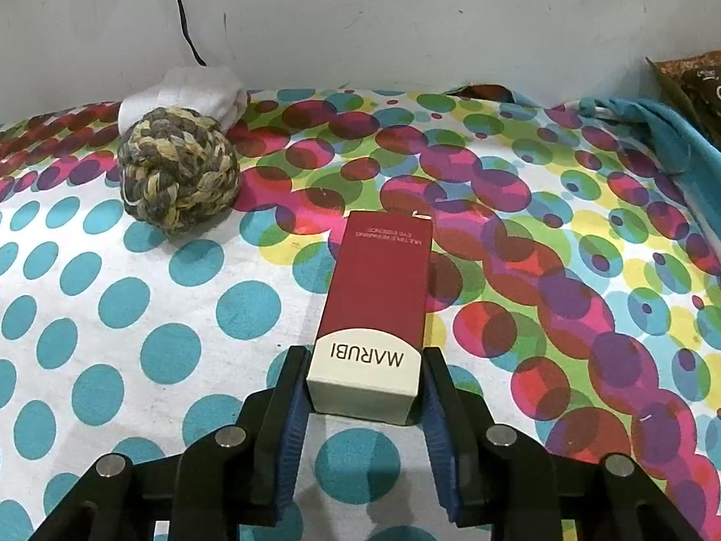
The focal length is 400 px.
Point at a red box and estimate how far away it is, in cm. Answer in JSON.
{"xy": [364, 370], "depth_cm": 9.8}
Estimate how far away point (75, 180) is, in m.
0.19
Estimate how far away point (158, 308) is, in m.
0.14
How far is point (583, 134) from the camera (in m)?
0.22
